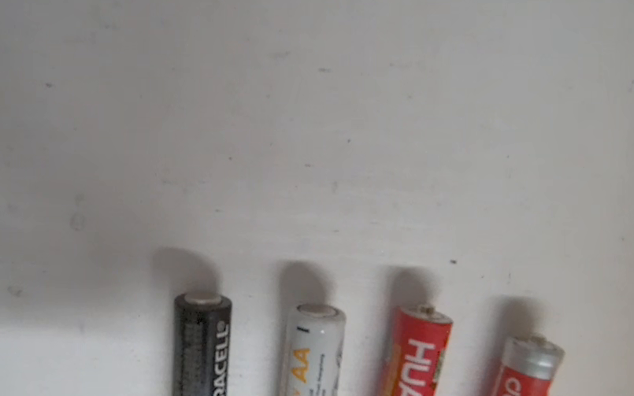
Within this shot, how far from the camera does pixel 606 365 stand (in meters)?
0.16

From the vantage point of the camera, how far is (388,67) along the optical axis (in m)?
0.13

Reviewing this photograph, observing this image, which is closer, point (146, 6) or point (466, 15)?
point (146, 6)

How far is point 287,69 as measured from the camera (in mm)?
127

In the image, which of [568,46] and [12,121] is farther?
[568,46]

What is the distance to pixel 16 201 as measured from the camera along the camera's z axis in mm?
112

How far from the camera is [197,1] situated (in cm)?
12.1

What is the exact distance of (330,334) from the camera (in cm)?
12.3

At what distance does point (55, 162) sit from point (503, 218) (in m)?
0.11

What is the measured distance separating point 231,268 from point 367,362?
4.4 centimetres

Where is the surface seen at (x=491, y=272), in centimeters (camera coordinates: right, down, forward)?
(4.4, 1.9, 14.7)

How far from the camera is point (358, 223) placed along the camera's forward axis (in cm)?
13.6

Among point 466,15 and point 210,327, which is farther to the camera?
point 466,15

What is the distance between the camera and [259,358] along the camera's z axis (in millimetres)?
133

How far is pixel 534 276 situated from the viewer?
0.15m

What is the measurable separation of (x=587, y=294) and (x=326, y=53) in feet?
0.30

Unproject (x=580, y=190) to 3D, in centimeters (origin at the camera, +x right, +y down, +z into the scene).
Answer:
(6.5, 0.0, 15.1)

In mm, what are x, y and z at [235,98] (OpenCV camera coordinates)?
(-20, -21, 125)

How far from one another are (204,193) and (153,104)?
0.02 m

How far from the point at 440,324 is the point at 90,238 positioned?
0.09 meters

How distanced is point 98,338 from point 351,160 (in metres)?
0.07
